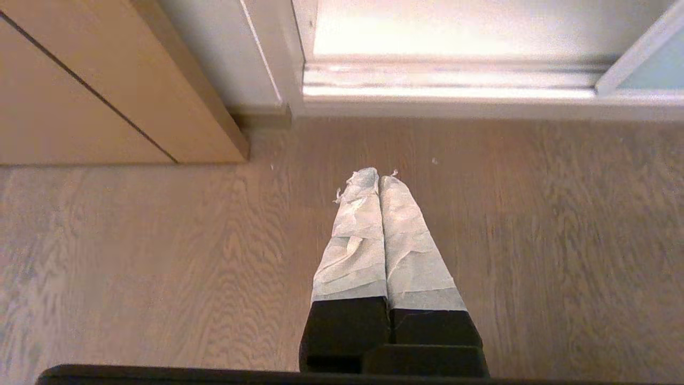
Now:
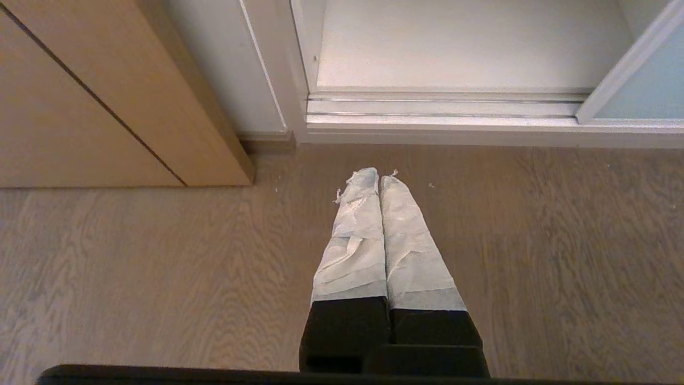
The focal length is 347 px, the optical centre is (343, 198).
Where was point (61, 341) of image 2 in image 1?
[57, 324]
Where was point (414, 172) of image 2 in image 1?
[417, 147]
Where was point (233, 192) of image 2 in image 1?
[226, 169]
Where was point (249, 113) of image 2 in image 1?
[241, 85]
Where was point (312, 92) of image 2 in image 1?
[308, 60]
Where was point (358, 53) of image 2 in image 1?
[358, 16]
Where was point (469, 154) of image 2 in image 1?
[476, 127]
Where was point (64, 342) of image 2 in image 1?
[60, 324]
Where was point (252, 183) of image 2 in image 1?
[246, 159]
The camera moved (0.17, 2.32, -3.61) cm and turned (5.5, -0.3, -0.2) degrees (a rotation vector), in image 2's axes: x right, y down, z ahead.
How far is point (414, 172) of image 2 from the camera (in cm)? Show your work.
Same point in image 1: (417, 147)
Lens distortion: small
Without the rotation = (417, 147) rotated by (-5.5, 0.3, 0.2) degrees = (418, 181)
Shift in y = 181 − 172 = 9 px, too small to triangulate
Depth ≈ 83.7 cm
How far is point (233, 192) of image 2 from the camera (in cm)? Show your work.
Same point in image 1: (226, 169)
Lens distortion: small
Without the rotation = (226, 169) rotated by (-5.5, 0.3, 0.2) degrees = (228, 202)
Shift in y = 202 − 192 = 10 px
Pixels from centre = 202 − 198 = 4 px
Depth = (focal length × move down − pixels from centre × move ahead) / shift = (347 × 2.32 − 4 × (-3.61)) / 10 = (805.04 − (-14.44)) / 10 = 819.48 / 10 = 81.9 cm
